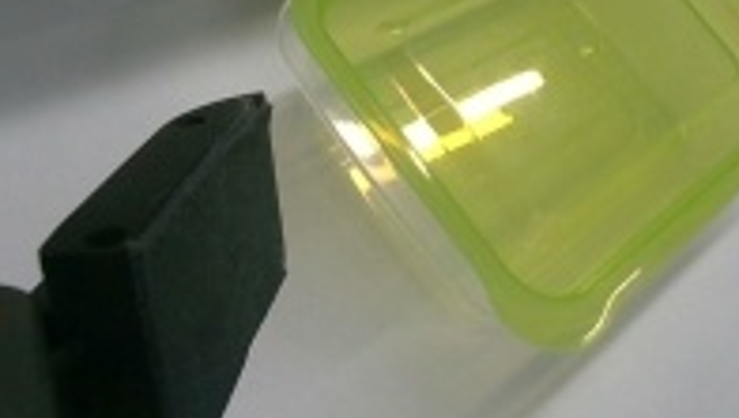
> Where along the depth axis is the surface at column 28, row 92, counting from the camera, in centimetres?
22 centimetres or so.
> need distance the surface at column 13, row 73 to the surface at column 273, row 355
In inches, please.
I'd say 4 inches.
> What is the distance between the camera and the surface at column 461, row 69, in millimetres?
It's about 251 millimetres away.
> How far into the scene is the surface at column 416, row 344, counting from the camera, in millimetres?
That's 218 millimetres.
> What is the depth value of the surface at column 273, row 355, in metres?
0.21 metres.
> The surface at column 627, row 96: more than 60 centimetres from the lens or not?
no
